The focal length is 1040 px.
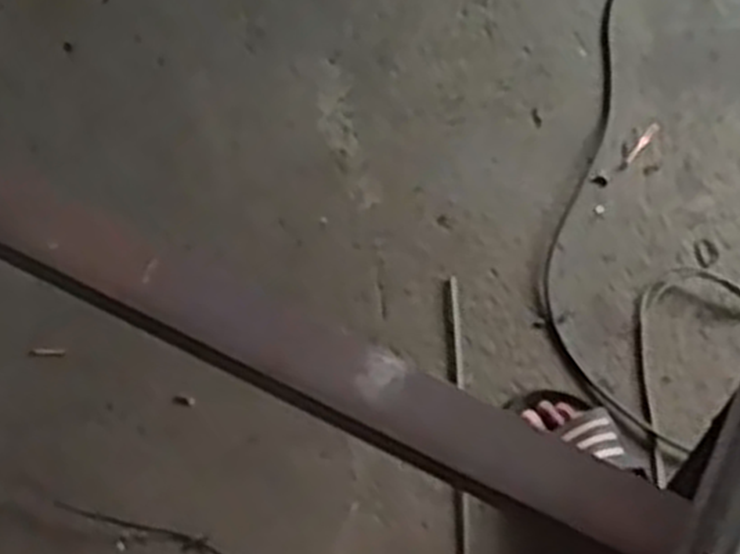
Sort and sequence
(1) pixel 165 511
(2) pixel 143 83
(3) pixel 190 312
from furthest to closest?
(2) pixel 143 83, (1) pixel 165 511, (3) pixel 190 312

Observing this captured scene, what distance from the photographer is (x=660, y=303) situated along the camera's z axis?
4.587ft

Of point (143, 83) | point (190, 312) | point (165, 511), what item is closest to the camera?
point (190, 312)

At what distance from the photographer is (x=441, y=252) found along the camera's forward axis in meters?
1.375

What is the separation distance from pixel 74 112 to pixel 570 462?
100.3cm

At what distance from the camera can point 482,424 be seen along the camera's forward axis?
492 mm

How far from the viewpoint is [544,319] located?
1.369 metres

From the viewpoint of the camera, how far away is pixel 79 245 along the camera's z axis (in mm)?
492

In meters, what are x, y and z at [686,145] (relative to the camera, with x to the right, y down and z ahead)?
(0.412, -0.169, 1.464)

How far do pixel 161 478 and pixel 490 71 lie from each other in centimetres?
69.7

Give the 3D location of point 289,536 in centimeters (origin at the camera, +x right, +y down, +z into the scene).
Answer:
(-9.7, 31.7, 124.3)

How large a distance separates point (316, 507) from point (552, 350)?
363mm

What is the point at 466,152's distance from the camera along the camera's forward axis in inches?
55.99

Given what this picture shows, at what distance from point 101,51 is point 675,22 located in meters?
0.773

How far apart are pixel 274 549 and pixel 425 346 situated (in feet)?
1.053

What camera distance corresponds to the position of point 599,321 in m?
1.379

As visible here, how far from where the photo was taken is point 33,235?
1.600ft

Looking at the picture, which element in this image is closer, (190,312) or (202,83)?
(190,312)

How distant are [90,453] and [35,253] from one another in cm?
81.1

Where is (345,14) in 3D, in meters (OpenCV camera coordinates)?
(-0.037, -0.349, 1.437)

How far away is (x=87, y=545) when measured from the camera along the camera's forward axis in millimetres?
1201

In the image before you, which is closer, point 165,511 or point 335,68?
point 165,511
